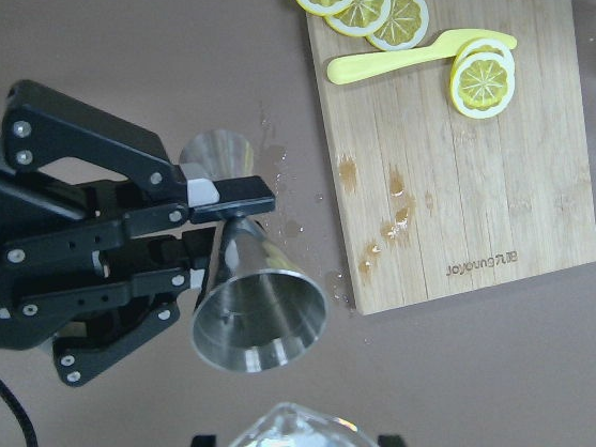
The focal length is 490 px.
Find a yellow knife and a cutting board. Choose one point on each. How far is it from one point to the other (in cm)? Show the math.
Yellow knife: at (350, 67), depth ≈ 41.4 cm
Cutting board: at (457, 203), depth ≈ 44.7 cm
Gap in the image plane ≈ 15.4 cm
Depth gap = 44.7 − 41.4 = 3.3 cm
Total distance = √(gap in the image plane² + depth gap²) = √(15.4² + 3.3²) = 15.7 cm
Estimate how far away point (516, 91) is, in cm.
44.2
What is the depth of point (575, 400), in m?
0.505
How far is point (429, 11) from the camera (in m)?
0.424
